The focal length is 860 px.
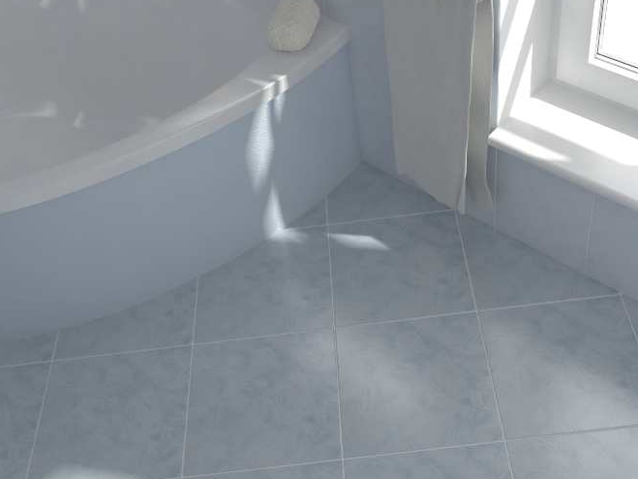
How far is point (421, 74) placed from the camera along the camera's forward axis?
6.14 feet

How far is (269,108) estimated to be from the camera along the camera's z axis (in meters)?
1.99

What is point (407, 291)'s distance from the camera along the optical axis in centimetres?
205

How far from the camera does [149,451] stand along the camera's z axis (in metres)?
1.86

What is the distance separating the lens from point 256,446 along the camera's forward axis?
1830mm

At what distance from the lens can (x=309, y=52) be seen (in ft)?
6.56

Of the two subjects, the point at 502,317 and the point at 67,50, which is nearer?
the point at 502,317

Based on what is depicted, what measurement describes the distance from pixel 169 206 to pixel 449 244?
27.2 inches

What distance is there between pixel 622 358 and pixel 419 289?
482 mm

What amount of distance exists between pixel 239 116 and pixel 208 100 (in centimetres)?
8

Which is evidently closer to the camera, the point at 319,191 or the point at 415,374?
the point at 415,374

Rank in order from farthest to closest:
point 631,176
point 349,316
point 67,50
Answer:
1. point 67,50
2. point 349,316
3. point 631,176

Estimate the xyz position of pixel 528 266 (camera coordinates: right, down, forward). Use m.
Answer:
(0.50, 0.06, 2.06)

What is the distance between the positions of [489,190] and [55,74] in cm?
139

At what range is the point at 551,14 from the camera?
1.86 meters

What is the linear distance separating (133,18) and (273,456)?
131cm

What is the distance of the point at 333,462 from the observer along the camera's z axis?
178 centimetres

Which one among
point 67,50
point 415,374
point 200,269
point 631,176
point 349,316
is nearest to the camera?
point 631,176

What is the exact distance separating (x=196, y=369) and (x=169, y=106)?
0.87 m

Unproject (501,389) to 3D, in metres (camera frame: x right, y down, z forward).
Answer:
(0.39, 0.32, 1.84)

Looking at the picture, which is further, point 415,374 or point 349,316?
point 349,316

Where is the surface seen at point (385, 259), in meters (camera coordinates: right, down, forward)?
(0.17, 0.05, 2.13)

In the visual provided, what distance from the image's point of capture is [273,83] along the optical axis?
1939mm
